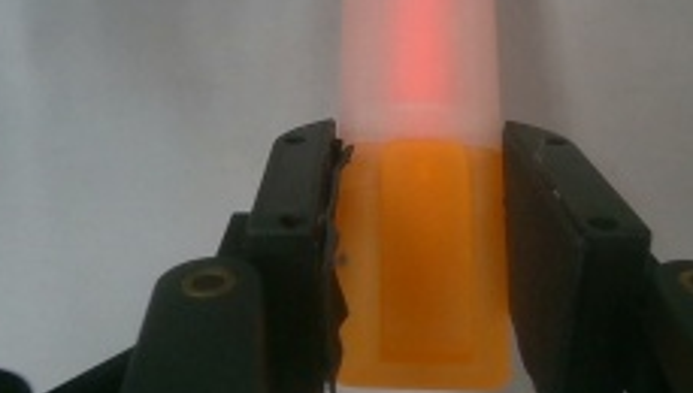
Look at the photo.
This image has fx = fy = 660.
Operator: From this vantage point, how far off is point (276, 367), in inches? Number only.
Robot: 3.0
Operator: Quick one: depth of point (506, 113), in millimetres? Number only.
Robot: 150
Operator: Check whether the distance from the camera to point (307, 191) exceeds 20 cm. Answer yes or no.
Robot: no
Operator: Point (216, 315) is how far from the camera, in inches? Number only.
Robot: 2.5
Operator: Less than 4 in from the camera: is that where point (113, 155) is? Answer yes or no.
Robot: no
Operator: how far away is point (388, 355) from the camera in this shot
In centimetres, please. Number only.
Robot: 7.9
